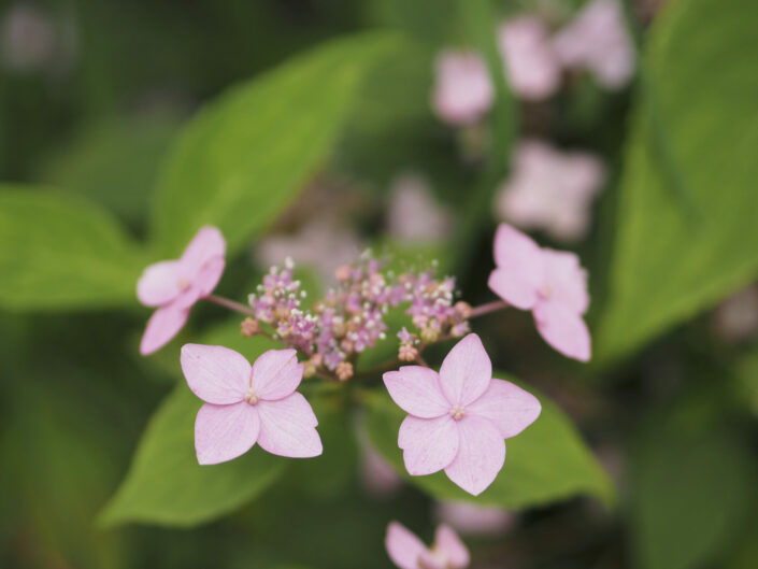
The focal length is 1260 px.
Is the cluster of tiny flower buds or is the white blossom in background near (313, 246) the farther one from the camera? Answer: white blossom in background
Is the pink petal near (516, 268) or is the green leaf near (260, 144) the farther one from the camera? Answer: green leaf
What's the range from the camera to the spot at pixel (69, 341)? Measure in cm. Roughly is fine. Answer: 40
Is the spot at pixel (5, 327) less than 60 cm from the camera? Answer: yes
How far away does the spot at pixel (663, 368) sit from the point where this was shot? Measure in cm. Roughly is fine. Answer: 36
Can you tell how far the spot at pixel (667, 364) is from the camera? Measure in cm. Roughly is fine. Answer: 35
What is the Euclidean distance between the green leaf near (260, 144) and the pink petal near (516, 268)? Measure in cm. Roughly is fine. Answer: 8
